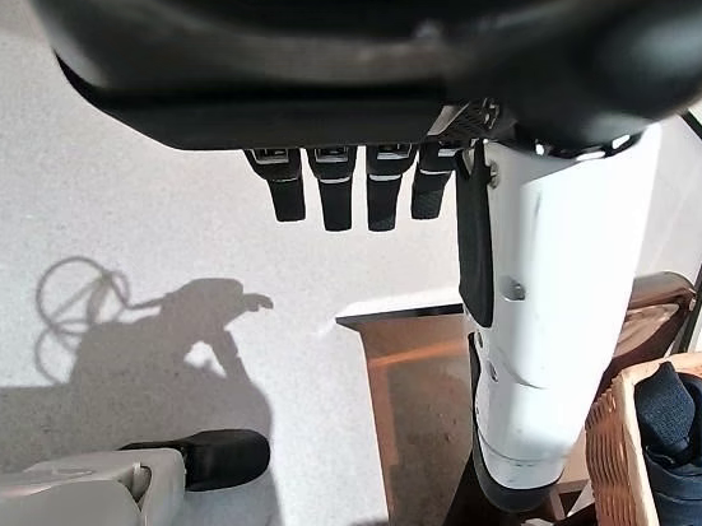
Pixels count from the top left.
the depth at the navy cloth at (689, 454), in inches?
11.0 in
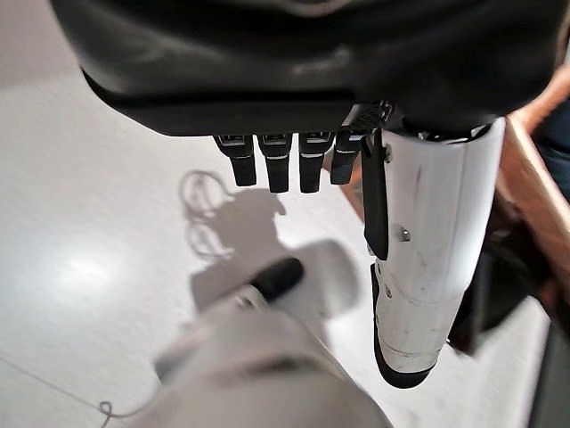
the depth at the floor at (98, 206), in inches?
22.5 in
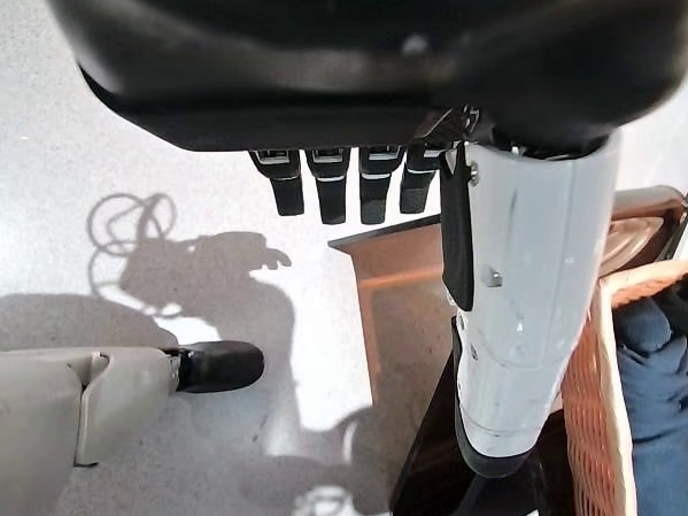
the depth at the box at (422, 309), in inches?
24.4 in
